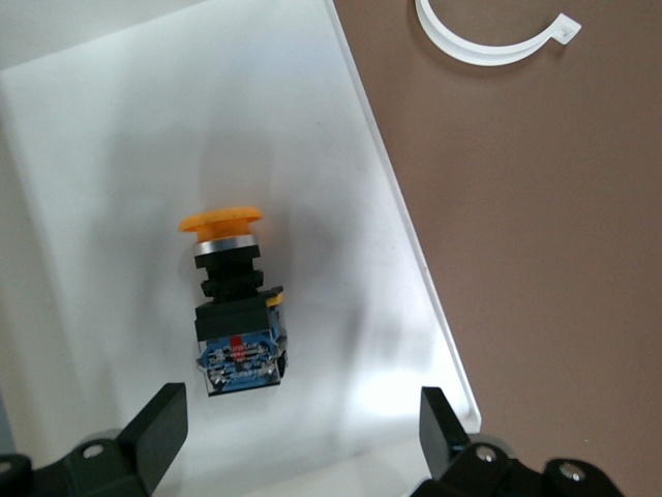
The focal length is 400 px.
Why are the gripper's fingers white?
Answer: They're black, not white.
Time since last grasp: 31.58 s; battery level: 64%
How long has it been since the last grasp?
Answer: It has been 31.58 s since the last grasp.
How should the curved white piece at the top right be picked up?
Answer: Grip it gently across its narrow width so that it doesn't bend or snap.
How far does the spot at (63, 200) lie from the point of view of this shot?
Answer: 212 millimetres
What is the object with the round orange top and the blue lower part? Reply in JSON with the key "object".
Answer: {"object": "push button"}
Can you tell how far the orange-capped button seen at (233, 304) is from the camera?
Answer: 177 millimetres
